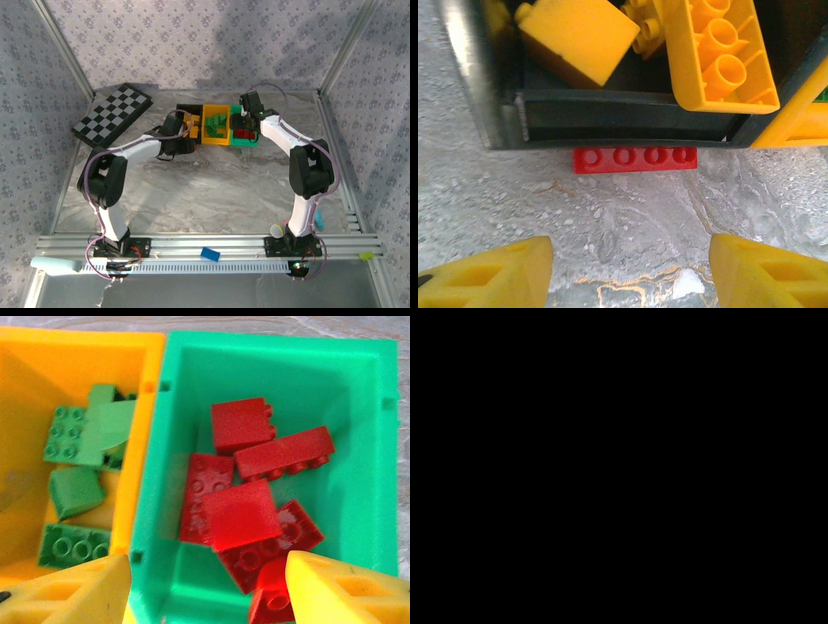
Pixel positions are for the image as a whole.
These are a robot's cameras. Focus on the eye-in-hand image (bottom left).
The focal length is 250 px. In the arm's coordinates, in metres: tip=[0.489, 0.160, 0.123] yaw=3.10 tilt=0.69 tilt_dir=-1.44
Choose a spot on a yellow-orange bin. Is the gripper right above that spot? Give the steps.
Yellow-orange bin: pixel (19, 399)
Where the gripper would land: (220, 553)
Offset right in the picture: about -0.147 m
Offset up in the picture: about 0.110 m
Picture right, in the arm's axes = (cos(yaw), sin(yaw)) = (cos(3.10), sin(3.10)) = (-0.999, 0.042)
Picture up, in the arm's axes = (-sin(yaw), cos(yaw)) = (-0.042, -0.999)
Move = offset right * picture right + offset up * picture up = -0.147 * (-0.999, 0.042) + 0.110 * (-0.042, -0.999) = (0.142, -0.116) m
New position = tip + move = (0.489, 0.160) + (0.142, -0.116) = (0.631, 0.044) m
Length of the move = sqrt(0.142^2 + (-0.116)^2) = 0.183 m
Lined up (within 0.02 m)? 0.183 >= 0.02, so no
